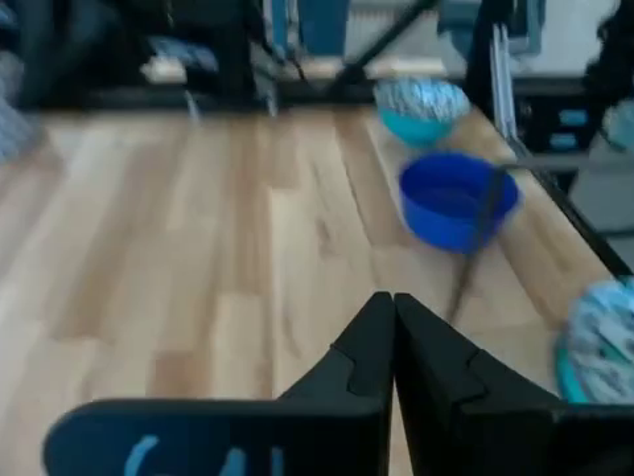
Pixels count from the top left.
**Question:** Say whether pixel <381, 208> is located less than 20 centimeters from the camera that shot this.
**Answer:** No

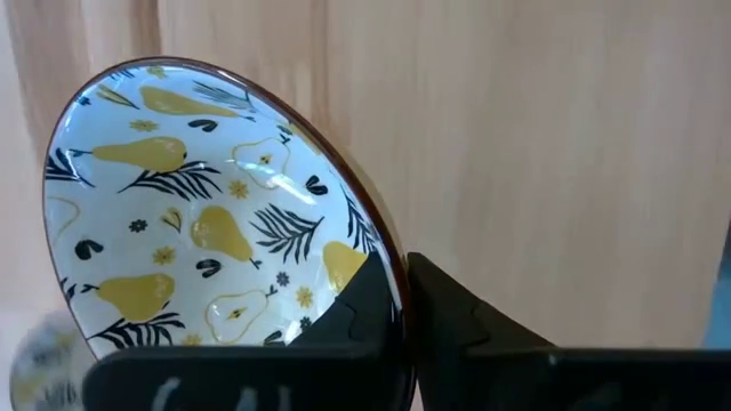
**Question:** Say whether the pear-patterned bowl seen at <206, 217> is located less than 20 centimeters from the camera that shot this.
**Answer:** Yes

